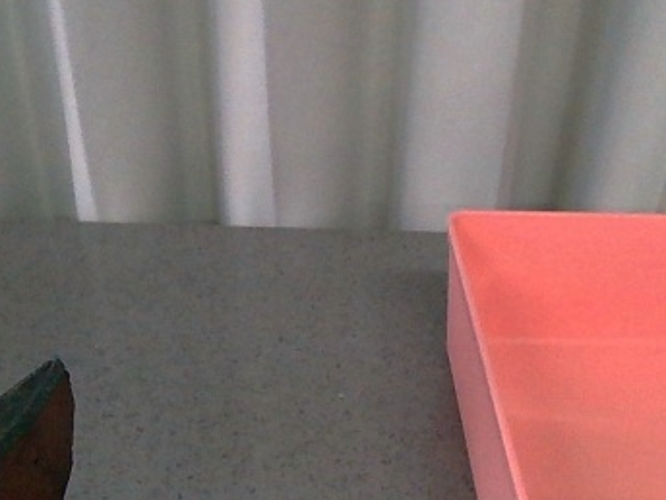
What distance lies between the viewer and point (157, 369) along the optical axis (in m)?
0.549

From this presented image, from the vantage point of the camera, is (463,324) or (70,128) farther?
(70,128)

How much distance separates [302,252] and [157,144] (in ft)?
0.559

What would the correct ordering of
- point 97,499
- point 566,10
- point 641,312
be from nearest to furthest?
point 97,499, point 641,312, point 566,10

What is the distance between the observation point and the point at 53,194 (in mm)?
754

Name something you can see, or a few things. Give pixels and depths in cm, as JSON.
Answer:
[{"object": "bin", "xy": [624, 376], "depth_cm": 54.6}]

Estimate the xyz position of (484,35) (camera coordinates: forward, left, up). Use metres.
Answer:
(0.619, -0.123, 0.174)

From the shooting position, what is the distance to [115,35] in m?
0.631

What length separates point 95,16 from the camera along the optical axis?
0.613 meters

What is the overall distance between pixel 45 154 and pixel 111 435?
34.3cm

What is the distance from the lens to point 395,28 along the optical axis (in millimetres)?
649

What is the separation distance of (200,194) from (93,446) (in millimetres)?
317

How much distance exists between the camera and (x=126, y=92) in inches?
26.11

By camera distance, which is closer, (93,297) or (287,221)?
(93,297)

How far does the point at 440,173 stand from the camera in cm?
70.0

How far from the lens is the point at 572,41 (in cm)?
66.2

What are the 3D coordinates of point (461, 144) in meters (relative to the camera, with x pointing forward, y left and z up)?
(0.679, -0.113, 0.094)

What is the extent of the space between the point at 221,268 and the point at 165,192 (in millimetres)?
125
